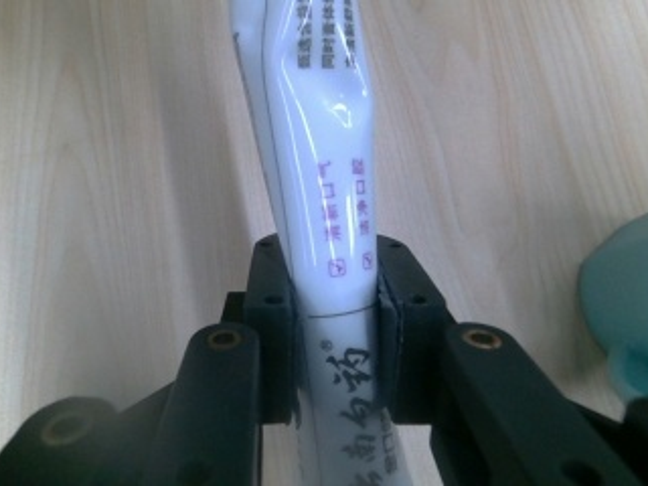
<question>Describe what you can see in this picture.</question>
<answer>A black two-jaw gripper holds a shiny white tube with Chinese writing on it above a pale wood-grain surface, with part of a teal rounded object at the right edge.</answer>
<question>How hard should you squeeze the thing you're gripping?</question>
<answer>Gently, so nothing squirts out.</answer>
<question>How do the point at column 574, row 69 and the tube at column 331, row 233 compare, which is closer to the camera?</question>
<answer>the tube at column 331, row 233</answer>
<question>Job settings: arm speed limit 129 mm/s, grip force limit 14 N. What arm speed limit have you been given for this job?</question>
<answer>The arm speed limit is 129 mm/s.</answer>
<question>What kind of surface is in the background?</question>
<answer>It is a light, wood-grain surface, like a tabletop.</answer>
